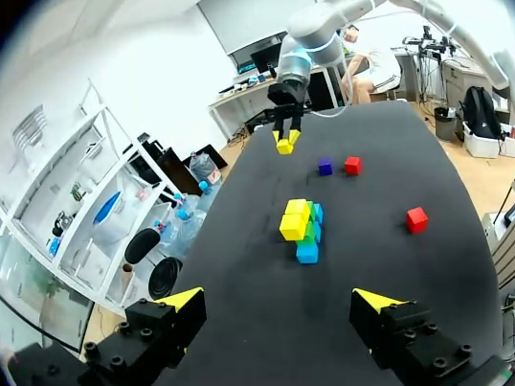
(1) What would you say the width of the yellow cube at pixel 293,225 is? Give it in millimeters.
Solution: About 40 millimeters.
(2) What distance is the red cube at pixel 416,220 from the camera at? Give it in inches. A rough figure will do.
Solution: The camera is 11 inches from the red cube at pixel 416,220.
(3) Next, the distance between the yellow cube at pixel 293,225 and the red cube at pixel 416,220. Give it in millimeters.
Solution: ~211 millimeters
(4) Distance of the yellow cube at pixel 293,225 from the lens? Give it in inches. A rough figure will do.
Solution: It's roughly 12 inches from the lens.
